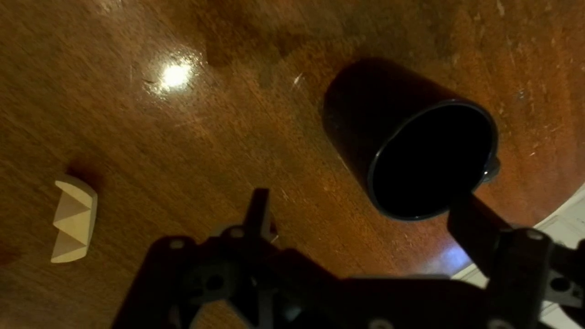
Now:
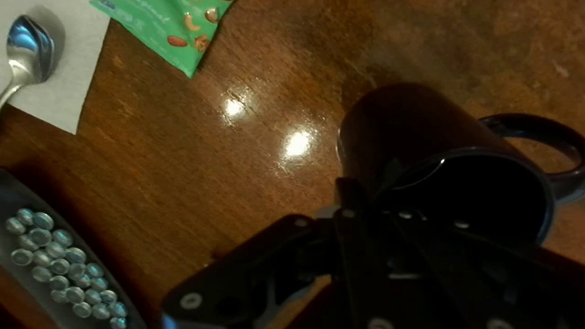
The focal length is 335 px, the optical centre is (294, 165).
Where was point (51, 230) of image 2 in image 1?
out of view
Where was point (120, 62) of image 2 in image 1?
out of view
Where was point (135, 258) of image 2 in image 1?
out of view
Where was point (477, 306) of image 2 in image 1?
on the gripper
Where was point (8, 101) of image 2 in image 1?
out of view
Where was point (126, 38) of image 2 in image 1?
out of view
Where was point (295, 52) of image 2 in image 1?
out of view
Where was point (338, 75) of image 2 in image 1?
out of view
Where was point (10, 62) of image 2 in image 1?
out of view
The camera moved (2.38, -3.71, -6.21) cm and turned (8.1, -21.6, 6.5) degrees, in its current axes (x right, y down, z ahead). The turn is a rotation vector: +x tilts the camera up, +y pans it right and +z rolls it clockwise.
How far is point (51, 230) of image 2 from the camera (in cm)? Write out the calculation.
Match in image 1: out of view, so can't triangulate
Depth by eye ~ 32.9 cm
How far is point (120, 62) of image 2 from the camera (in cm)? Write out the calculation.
Match in image 1: out of view, so can't triangulate
Depth by eye ~ 27.8 cm
